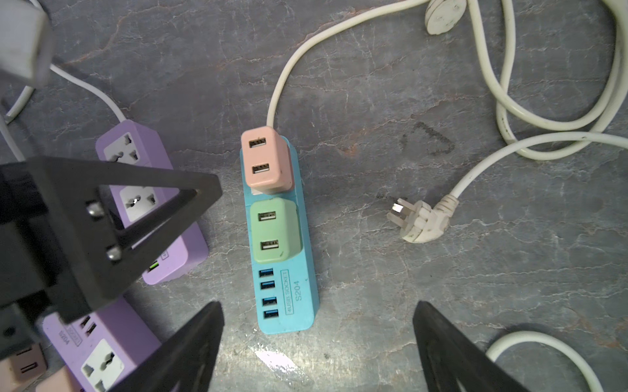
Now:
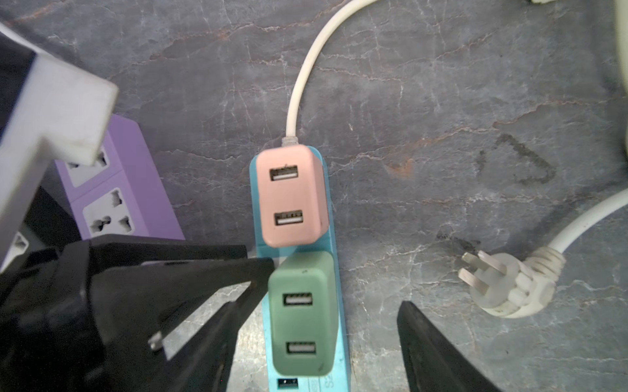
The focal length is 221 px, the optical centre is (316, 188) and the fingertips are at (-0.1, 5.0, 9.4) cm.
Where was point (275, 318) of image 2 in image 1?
[254, 229]
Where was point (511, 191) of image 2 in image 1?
[426, 161]
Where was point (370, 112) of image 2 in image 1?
[326, 113]
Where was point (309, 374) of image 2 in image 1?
[275, 258]
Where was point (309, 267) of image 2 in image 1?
[274, 197]
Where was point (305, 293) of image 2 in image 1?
[271, 212]
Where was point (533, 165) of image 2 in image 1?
[440, 142]
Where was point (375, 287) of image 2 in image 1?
[335, 237]
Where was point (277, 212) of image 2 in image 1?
[254, 166]
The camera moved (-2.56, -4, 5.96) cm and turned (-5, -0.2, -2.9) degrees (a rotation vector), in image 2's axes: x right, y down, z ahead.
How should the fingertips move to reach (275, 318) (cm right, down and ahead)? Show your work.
In image 1: (254, 229)
Lens distortion: small
Corrected for the turn = (254, 229) rotated by (5, 0.2, 2.9) degrees = (254, 206)
Disparity in y = 206 − 318 = -112 px
Pixels from centre = 206 − 188 = 18 px
Depth = (focal length × move down − pixels from centre × move ahead) ÷ disparity = (221 × (-4) − 18 × 5.96) ÷ (-112) = (-884 − 107.28) ÷ (-112) = -991.28 ÷ (-112) = 8.9 cm
Right of the camera ≈ -1.6 cm
Down from the camera ≈ 4.9 cm
Offset = (right, down, depth) − fingertips = (-1.6, 4.9, 8.9) − (-0.1, 5.0, 9.4) = (-1.5, -0.1, -0.5) cm
Would the fingertips close on that exact spot? yes
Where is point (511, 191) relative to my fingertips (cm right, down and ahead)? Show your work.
In image 1: (426, 161)
Lens distortion: small
Corrected for the turn = (426, 161) rotated by (5, 0.2, 2.9) degrees = (430, 147)
Disparity in x = 430 − 511 = -81 px
Pixels from centre = 430 − 316 = 114 px
Depth = (focal length × move right − pixels from centre × move ahead) ÷ disparity = (221 × (-2.56) − 114 × 5.96) ÷ (-81) = (-565.76 − 679.44) ÷ (-81) = -1245.2 ÷ (-81) = 15.4 cm
Right of the camera = (x − centre x) × depth ÷ focal length = (511 − 316) × 15.4 ÷ 221 = 13.6 cm
Down from the camera = (y − centre y) × depth ÷ focal length = (191 − 188) × 15.4 ÷ 221 = 0.2 cm
Offset = (right, down, depth) − fingertips = (13.6, 0.2, 15.4) − (-0.1, 5.0, 9.4) = (13.7, -4.8, 6.0) cm
Would the fingertips close on that exact spot? no
